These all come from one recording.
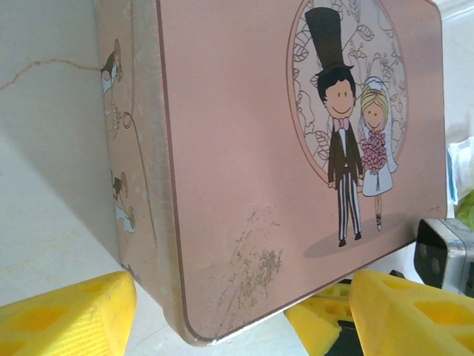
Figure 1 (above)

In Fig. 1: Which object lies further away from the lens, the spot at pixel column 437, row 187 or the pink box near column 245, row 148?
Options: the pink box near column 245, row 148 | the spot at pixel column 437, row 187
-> the spot at pixel column 437, row 187
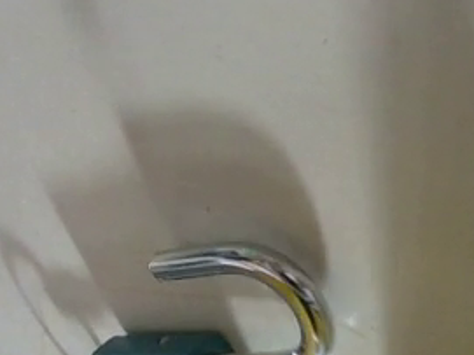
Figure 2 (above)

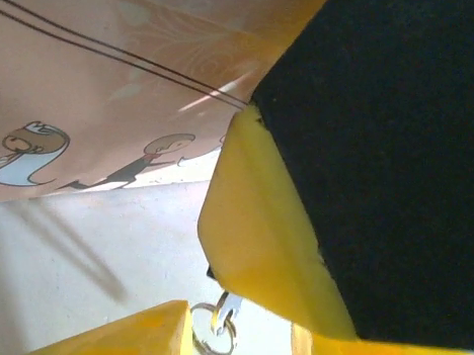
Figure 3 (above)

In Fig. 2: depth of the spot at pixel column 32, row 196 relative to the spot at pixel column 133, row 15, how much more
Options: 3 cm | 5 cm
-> 3 cm
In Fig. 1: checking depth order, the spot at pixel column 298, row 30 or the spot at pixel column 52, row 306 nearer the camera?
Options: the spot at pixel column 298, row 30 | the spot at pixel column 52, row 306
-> the spot at pixel column 52, row 306
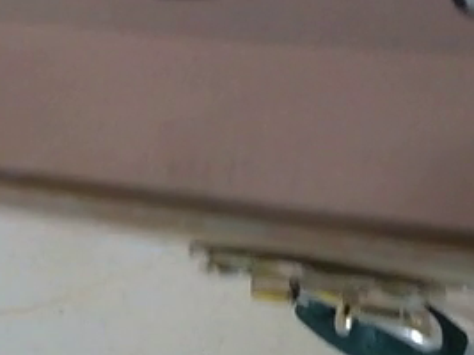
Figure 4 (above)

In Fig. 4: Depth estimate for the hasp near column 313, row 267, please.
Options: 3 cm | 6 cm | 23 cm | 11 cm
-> 6 cm
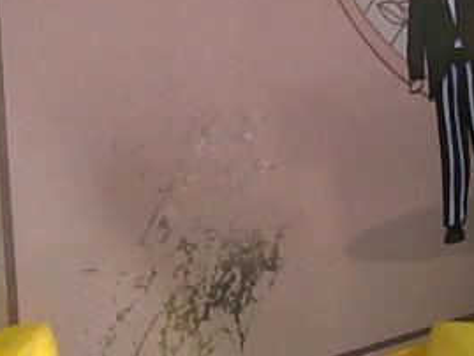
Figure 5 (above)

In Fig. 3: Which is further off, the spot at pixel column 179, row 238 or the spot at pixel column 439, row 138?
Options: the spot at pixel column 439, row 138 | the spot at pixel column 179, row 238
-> the spot at pixel column 179, row 238
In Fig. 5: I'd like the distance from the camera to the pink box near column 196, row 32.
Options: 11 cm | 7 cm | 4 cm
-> 11 cm
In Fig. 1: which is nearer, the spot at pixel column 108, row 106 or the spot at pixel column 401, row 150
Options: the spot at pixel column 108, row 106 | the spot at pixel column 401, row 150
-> the spot at pixel column 108, row 106
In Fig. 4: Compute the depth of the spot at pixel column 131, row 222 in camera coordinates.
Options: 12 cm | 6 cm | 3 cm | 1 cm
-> 6 cm
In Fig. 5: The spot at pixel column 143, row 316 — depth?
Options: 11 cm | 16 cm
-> 11 cm
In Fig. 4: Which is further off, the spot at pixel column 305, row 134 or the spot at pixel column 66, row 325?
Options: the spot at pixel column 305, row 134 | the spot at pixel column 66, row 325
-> the spot at pixel column 66, row 325
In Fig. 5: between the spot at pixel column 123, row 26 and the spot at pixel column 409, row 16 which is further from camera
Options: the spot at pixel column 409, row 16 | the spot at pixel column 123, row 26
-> the spot at pixel column 409, row 16
